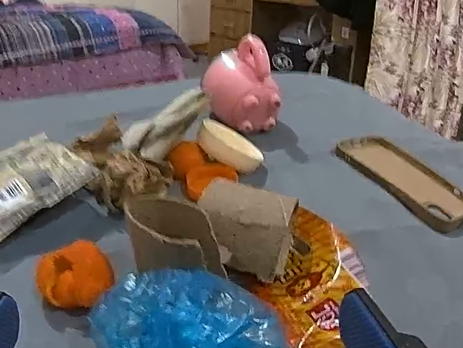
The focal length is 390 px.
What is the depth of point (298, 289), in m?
0.205
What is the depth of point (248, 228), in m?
0.215
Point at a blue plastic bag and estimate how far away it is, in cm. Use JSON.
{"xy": [188, 341], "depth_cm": 13.3}
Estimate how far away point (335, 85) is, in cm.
57.6
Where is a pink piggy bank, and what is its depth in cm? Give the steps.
Pixel: (241, 89)
Edge pixels: (228, 51), (253, 132)
Span in pixels = sqrt((253 - 228)^2 + (132 - 51)^2) = 85 px
True span: about 9.2 cm
Distance = focal length * true span / span in pixels = 390 * 9.2 / 85 = 42.2 cm
